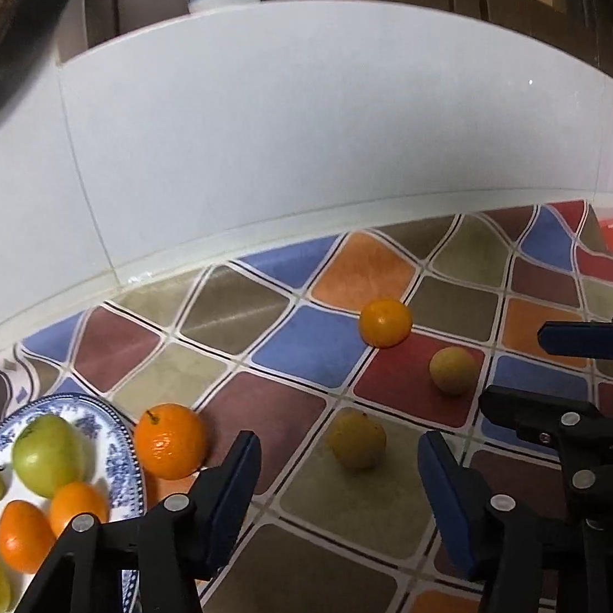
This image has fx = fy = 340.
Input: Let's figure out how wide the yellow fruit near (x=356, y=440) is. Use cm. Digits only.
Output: 2.8
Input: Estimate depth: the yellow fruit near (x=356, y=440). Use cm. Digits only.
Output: 15.1
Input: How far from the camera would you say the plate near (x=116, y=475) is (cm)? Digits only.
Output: 14.9
